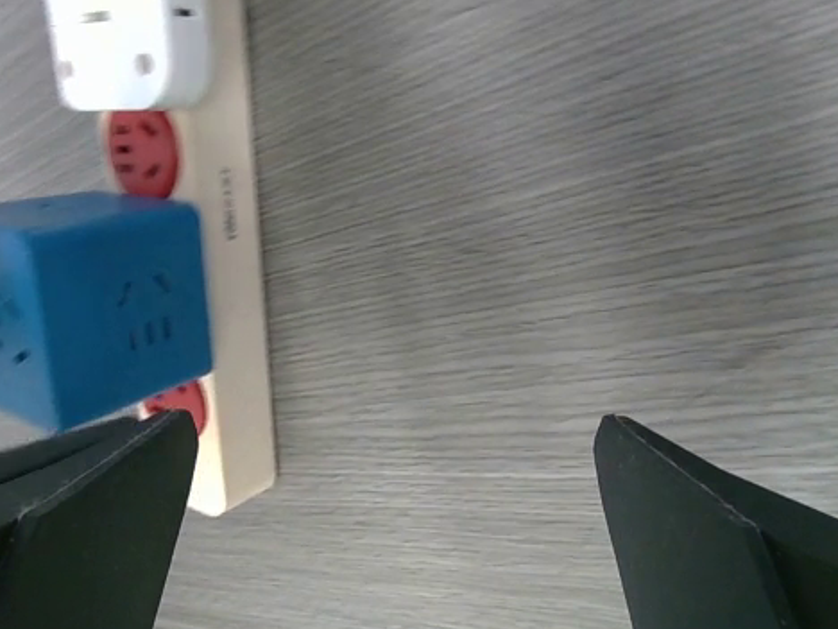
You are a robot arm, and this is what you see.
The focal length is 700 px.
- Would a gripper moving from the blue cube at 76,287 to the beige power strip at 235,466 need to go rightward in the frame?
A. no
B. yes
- B.
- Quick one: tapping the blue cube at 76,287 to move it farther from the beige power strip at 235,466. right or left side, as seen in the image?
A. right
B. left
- A.
